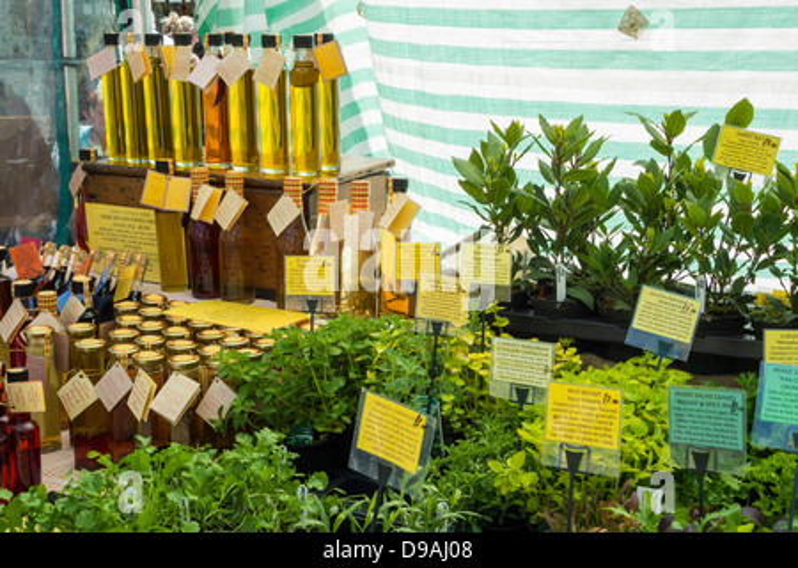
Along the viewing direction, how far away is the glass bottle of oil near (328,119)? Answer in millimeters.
Close to 2274 mm.
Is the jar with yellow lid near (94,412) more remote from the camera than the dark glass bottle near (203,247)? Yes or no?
no
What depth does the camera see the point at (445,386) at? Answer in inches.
Maybe 70 in.
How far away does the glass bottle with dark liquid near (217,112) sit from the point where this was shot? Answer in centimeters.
Maybe 233 cm.
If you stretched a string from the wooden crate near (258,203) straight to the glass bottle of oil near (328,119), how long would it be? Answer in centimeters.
~20 cm
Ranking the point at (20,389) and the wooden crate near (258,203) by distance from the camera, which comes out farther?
The wooden crate near (258,203), I'd say.
